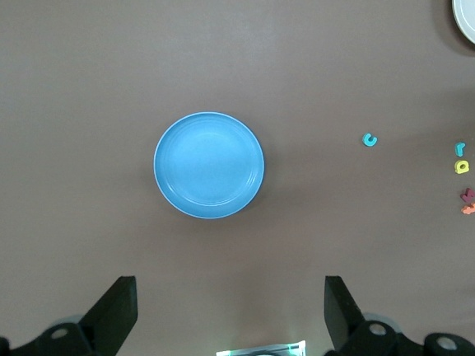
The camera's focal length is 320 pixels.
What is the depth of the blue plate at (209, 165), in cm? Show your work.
Physical span ≈ 20.2 cm
Opposite edges: (153, 165), (264, 165)
Span in the image = 264 - 153 = 111 px
Distance from the camera = focal length * physical span / span in the image = 320 * 20.2 / 111 = 58.2 cm
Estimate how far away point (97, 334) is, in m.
0.114
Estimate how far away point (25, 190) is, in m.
0.591
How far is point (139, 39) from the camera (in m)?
0.544
